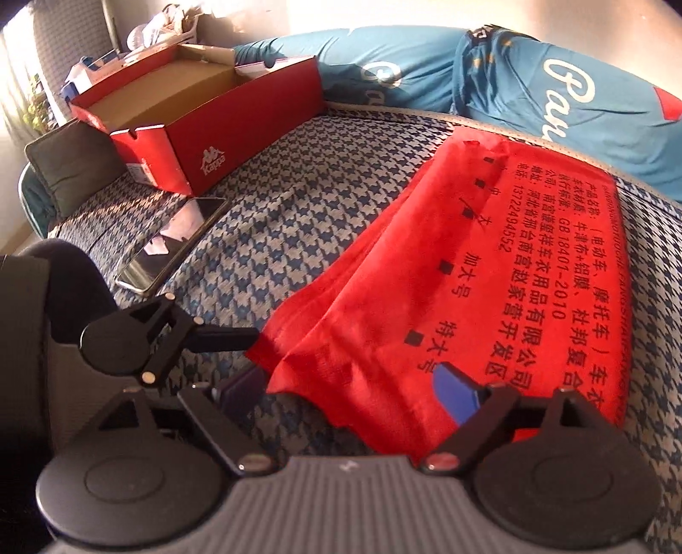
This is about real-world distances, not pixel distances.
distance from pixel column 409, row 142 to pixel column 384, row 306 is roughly 300 mm
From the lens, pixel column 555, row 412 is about 69 mm away.
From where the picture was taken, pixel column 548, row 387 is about 156 mm away.
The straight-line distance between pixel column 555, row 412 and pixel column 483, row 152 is 327 mm.
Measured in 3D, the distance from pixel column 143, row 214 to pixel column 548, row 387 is 531 mm.
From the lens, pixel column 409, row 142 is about 405 mm away.
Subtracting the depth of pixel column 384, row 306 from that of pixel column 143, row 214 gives 192 mm.
